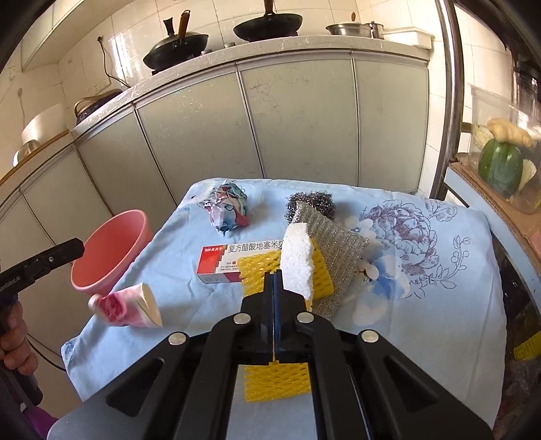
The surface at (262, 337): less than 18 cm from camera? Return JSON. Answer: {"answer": true}
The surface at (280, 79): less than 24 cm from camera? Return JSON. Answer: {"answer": false}
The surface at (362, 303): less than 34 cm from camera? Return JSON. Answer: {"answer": true}
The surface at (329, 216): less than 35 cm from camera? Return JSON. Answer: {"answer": true}
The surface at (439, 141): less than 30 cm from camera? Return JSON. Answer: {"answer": false}
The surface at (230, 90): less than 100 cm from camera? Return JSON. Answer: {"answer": true}
